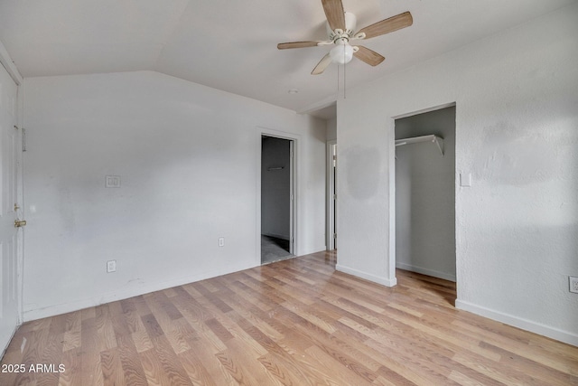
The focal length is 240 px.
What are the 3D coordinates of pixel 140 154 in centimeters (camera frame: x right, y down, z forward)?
(-165, -43, 267)

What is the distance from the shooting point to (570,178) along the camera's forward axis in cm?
179

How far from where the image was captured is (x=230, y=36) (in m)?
2.09

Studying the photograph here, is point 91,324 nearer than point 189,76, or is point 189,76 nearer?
point 91,324

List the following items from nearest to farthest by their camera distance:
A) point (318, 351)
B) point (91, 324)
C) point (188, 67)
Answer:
point (318, 351) → point (91, 324) → point (188, 67)

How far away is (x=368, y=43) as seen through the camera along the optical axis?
7.22 feet

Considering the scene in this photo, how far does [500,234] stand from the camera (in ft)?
6.86

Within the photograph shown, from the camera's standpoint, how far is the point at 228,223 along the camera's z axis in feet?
11.0

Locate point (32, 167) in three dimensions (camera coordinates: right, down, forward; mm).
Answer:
(-2297, -227, 2162)

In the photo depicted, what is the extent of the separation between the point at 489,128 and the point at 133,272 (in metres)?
3.78

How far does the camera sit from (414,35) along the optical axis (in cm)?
210

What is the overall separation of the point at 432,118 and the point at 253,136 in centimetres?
247

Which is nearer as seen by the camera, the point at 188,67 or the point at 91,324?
the point at 91,324

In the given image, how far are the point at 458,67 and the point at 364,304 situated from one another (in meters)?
2.47

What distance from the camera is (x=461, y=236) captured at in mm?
2318

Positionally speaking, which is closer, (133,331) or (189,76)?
(133,331)

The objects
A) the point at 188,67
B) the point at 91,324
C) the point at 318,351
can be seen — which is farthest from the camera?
the point at 188,67

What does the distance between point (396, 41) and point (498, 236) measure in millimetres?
1946

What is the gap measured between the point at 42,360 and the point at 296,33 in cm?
307

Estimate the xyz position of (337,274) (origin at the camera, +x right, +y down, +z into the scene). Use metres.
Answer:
(0.65, 1.10, 3.27)

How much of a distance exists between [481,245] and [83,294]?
12.5 feet

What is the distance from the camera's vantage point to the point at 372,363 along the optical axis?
1.59m

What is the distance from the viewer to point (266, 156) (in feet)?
20.5
